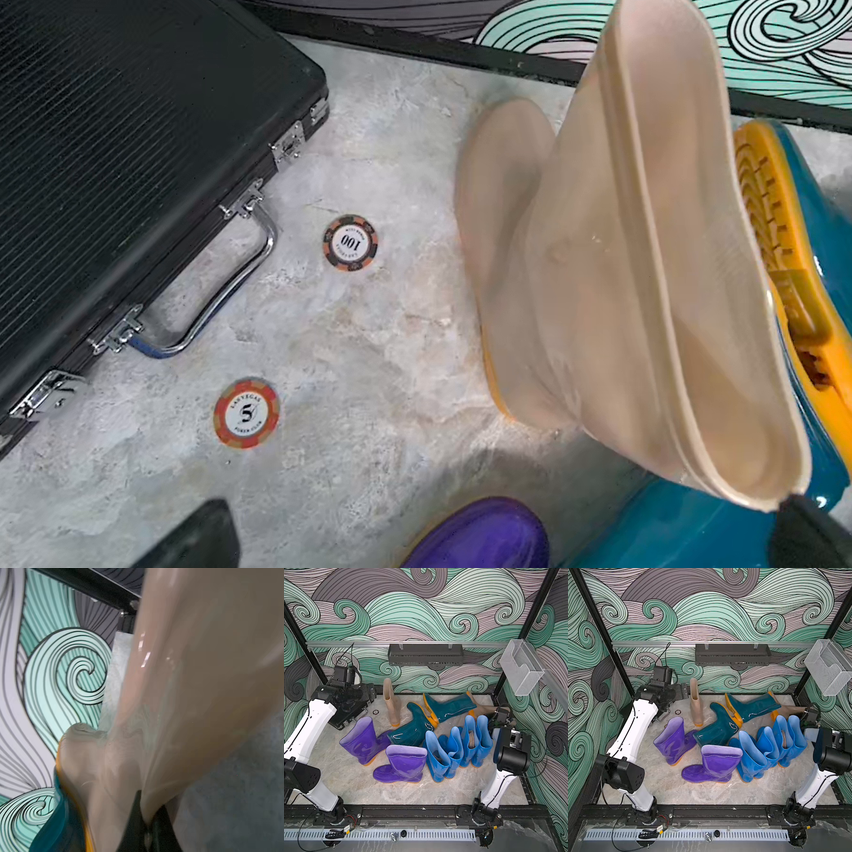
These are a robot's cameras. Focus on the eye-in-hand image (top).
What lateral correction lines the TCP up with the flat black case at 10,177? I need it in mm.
left by 294 mm
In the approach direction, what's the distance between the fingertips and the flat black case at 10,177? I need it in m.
0.236 m
